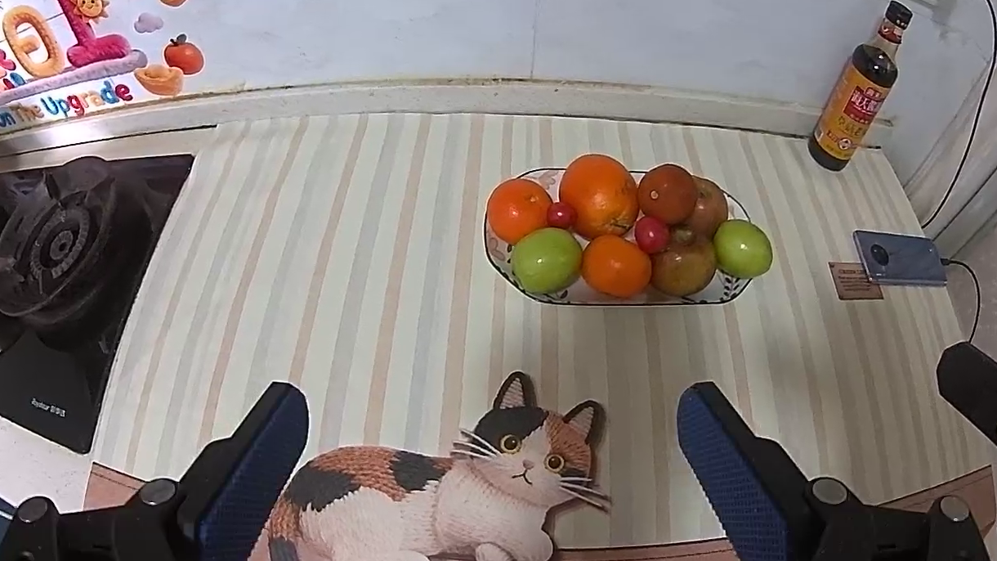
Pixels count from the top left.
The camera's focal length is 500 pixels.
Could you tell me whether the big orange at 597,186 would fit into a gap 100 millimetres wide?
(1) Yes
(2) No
(1)
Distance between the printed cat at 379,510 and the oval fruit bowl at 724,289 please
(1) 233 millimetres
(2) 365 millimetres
(2)
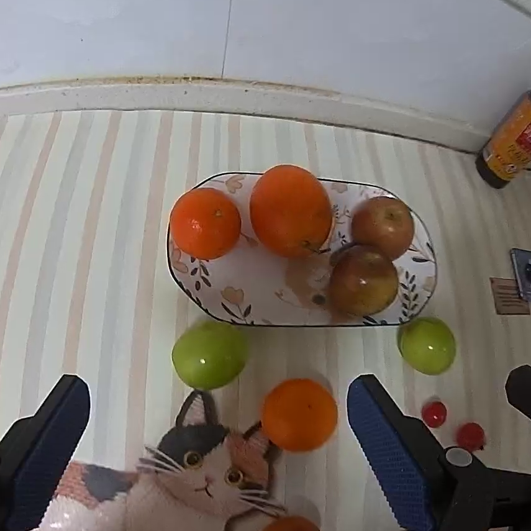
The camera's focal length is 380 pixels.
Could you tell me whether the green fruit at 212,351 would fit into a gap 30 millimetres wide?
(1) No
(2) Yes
(1)
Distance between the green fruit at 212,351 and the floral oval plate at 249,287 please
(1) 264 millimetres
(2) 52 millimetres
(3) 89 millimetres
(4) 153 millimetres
(3)
